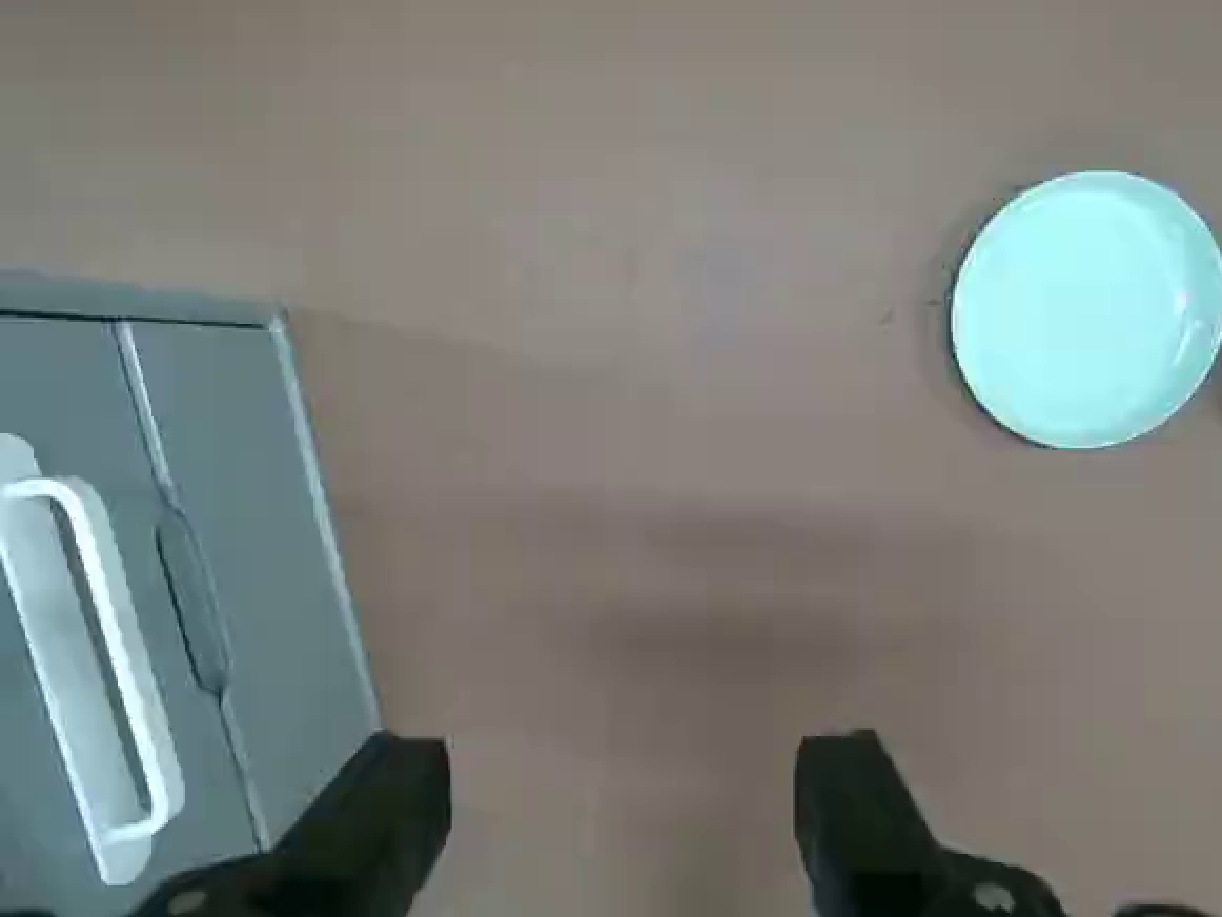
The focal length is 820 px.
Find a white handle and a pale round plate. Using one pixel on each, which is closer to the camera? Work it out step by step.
White handle: at (123, 825), depth ≈ 36.1 cm
Pale round plate: at (1090, 293), depth ≈ 55.9 cm
Compare the depths: 36.1 < 55.9
Closer: white handle
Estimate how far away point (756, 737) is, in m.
0.622
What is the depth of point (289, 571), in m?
0.542
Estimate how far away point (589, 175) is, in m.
0.559
